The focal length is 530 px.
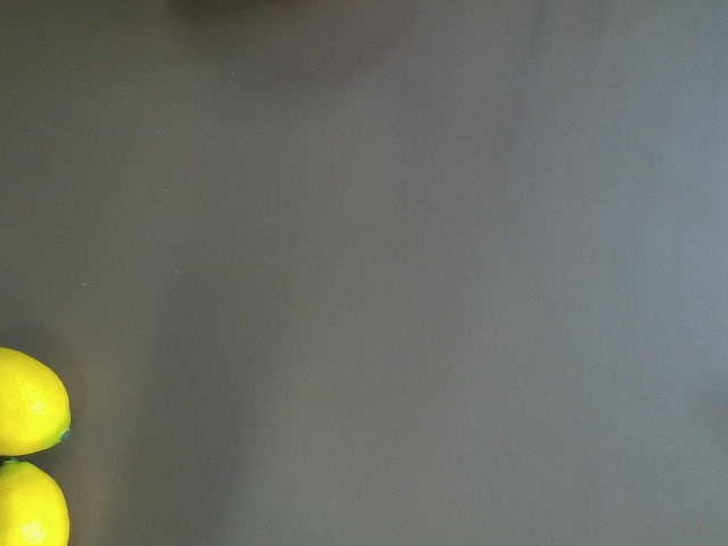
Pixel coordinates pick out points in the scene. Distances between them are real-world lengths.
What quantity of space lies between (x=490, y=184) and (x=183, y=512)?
0.34m

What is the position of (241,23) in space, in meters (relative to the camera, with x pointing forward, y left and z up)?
(0.424, 0.100, 0.200)

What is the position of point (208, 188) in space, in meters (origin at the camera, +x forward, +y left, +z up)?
(0.410, 0.122, 0.065)

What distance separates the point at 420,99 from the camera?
41.7cm

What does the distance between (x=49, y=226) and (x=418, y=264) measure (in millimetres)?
287

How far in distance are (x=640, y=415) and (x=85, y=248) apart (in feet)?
1.44

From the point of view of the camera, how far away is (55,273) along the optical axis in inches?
15.87

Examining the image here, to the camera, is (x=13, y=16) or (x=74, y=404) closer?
(x=74, y=404)

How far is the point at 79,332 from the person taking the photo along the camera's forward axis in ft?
1.31

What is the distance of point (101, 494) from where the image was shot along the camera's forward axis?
1.267ft

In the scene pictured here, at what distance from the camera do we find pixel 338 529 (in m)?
0.38

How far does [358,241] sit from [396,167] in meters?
0.07

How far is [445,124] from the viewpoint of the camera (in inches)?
16.34

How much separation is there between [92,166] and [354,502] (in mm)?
326

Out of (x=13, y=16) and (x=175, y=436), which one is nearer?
(x=175, y=436)

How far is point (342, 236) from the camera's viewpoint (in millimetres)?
406

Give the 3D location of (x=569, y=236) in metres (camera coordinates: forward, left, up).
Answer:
(0.406, -0.157, 0.027)

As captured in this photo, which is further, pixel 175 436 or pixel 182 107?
pixel 182 107

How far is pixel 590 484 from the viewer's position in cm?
38.7

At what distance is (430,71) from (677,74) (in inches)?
7.78

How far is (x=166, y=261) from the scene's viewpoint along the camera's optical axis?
40.4 centimetres
